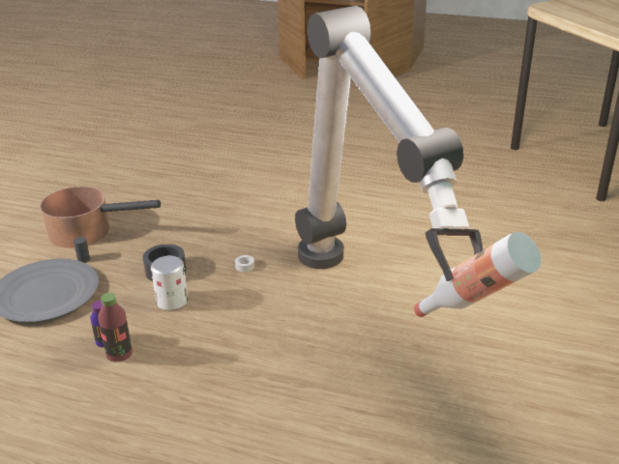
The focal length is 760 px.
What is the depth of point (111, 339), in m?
1.588
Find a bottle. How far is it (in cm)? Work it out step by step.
Location: (114, 329)
Opposite edges: (100, 330), (127, 324)
Size in the image = sqrt((127 - 100)**2 + (330 - 324)**2) = 28 px
Physical size ~ 5.5 cm
Distance = focal length * physical size / size in the image = 760 * 5.5 / 28 = 149.3 cm
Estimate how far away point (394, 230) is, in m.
2.050
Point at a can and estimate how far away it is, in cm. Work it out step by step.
Location: (169, 282)
Opposite edges: (165, 256), (173, 309)
Size in the image = sqrt((173 - 165)**2 + (309 - 256)**2) = 54 px
Physical size ~ 12.6 cm
Distance = focal length * physical size / size in the image = 760 * 12.6 / 54 = 177.3 cm
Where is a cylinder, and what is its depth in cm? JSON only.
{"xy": [81, 249], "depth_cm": 192.2}
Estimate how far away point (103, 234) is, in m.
2.045
